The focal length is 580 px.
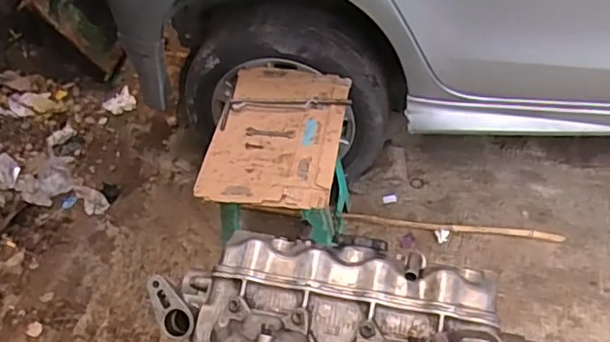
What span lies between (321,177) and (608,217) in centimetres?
91.4

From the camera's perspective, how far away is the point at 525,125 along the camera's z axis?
1428mm

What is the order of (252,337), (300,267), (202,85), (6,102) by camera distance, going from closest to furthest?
(252,337) < (300,267) < (202,85) < (6,102)

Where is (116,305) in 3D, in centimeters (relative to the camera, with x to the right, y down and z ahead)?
(-49.8, 35.6, 153.6)

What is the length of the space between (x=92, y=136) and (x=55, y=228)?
36.2cm

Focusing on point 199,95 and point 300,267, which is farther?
point 199,95

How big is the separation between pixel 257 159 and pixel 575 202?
3.168 feet

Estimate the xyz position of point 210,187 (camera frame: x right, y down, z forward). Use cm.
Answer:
(-19.9, 3.5, 122.3)

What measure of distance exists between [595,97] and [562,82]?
0.089m

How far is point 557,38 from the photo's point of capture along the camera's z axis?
136.6cm

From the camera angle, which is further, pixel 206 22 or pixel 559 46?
pixel 206 22

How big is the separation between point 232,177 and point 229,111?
0.200 metres

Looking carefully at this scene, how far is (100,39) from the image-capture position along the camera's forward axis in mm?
2030

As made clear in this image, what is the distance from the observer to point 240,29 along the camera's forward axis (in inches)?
56.64

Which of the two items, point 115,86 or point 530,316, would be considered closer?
point 530,316

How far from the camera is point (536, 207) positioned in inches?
65.37

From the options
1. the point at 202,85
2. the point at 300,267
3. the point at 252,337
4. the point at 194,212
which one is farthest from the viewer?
the point at 194,212

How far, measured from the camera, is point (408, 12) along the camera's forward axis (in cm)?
133.2

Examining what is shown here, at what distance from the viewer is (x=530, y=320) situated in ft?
4.722

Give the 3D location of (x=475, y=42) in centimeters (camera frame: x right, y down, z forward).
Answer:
(40.3, -30.4, 137.2)

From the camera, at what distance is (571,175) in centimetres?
172.9

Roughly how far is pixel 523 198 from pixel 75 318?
1.277m

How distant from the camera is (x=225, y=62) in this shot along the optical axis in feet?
4.922
